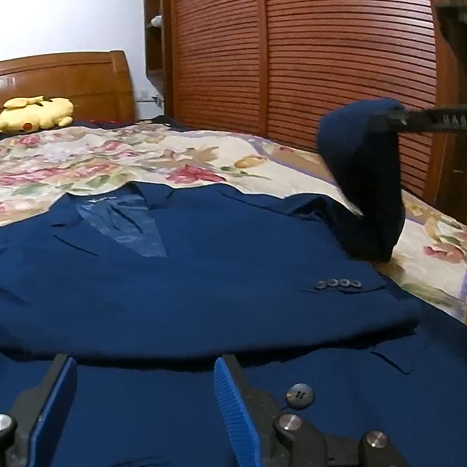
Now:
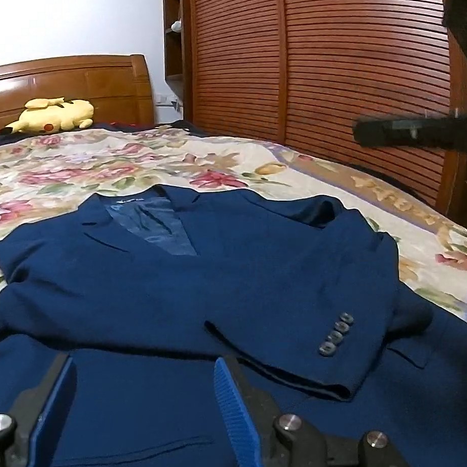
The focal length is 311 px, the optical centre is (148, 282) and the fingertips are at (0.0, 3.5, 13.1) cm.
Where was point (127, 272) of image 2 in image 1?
[93, 275]
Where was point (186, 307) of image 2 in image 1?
[158, 311]
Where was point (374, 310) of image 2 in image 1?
[359, 309]
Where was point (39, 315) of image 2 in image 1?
out of view
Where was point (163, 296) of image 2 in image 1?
[128, 302]
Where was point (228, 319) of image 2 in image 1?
[204, 323]
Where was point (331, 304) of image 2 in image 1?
[314, 303]
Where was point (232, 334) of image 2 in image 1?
[209, 339]
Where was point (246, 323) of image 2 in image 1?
[220, 327]
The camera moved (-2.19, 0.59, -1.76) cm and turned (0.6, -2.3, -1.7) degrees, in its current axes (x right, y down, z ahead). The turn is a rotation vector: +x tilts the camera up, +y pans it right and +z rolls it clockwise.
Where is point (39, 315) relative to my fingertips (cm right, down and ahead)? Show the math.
Match in image 1: out of view, so can't triangulate
Depth by eye ≈ 25.7 cm
Right of the camera ≈ -9.5 cm
Down from the camera ≈ 2.9 cm
From the fingertips = (right, down, depth) - fingertips = (-9.5, 2.9, 25.7) - (0.0, 3.5, 13.1) = (-9.5, -0.6, 12.6) cm
Between the fingers? no
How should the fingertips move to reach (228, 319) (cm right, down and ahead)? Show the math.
Match in image 1: (204, 323)
Lens distortion: too large to triangulate
Depth by eye ≈ 24.6 cm
Right of the camera ≈ 6.6 cm
Down from the camera ≈ 3.1 cm
From the fingertips = (right, down, depth) - fingertips = (6.6, 3.1, 24.6) - (0.0, 3.5, 13.1) = (6.6, -0.4, 11.5) cm
Between the fingers? no
